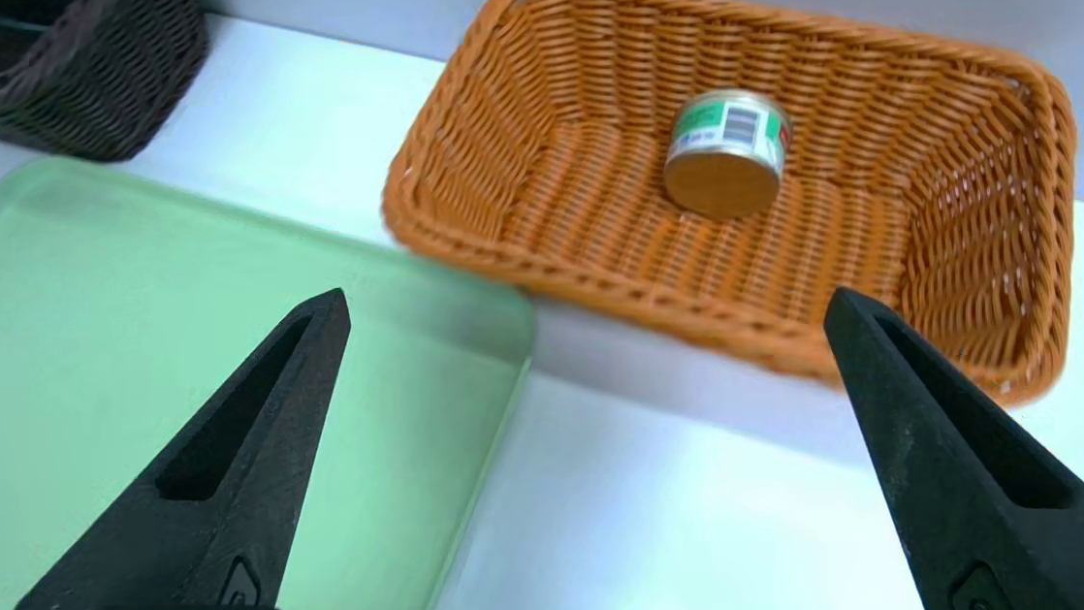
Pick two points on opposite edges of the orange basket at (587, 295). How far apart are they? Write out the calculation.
Physical size ≈ 29.4 cm
Opposite edges: (414, 123), (1072, 247)
Size in the image = sqrt((1072 - 414)^2 + (247 - 123)^2) = 670 px
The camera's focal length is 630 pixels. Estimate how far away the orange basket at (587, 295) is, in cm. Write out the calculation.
Depth = focal length * physical size / size in the image = 630 * 29.4 / 670 = 27.6 cm
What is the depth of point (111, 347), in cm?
36.8
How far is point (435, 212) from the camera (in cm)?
30.7
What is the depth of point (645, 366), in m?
0.349
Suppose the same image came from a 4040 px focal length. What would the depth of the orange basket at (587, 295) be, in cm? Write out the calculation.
Depth = focal length * physical size / size in the image = 4040 * 29.4 / 670 = 177.3 cm
